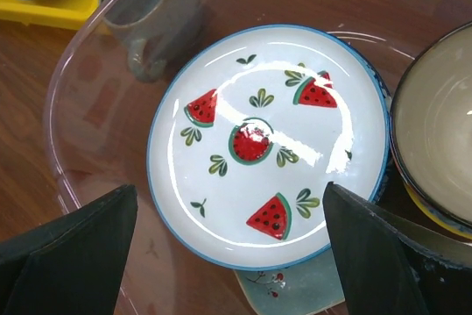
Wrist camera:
The mug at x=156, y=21's position minus the fingertip position, in camera axes x forward, y right, z down, units of m: what is it?
[0.150, -0.065, -0.130]
